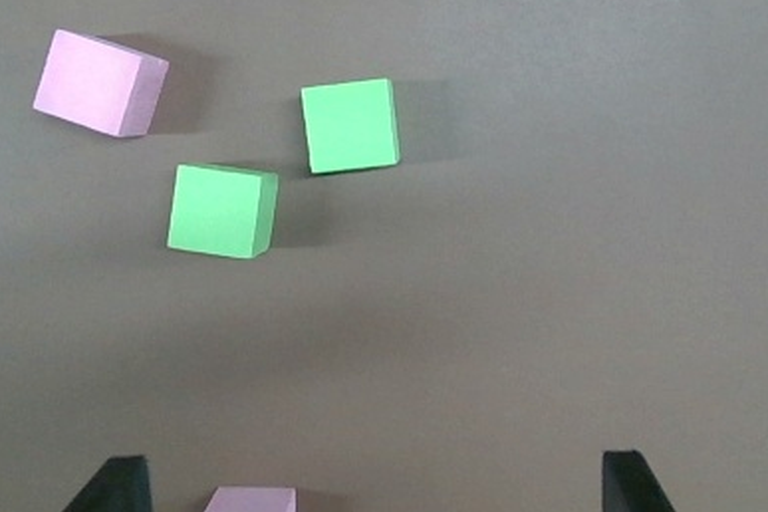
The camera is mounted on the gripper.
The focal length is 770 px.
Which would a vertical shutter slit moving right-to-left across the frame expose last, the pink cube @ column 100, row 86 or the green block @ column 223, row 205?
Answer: the pink cube
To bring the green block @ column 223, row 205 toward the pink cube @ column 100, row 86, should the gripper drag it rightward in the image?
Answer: no
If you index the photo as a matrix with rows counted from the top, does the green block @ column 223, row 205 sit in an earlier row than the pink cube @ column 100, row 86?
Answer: no
